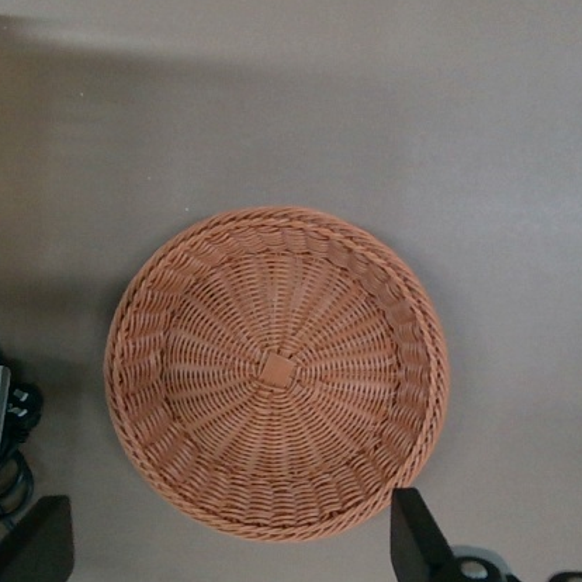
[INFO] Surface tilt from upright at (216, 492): 34°
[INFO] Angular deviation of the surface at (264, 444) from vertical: 86°
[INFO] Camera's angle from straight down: 7°
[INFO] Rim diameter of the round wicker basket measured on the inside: 272 mm
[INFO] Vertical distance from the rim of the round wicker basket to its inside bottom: 45 mm
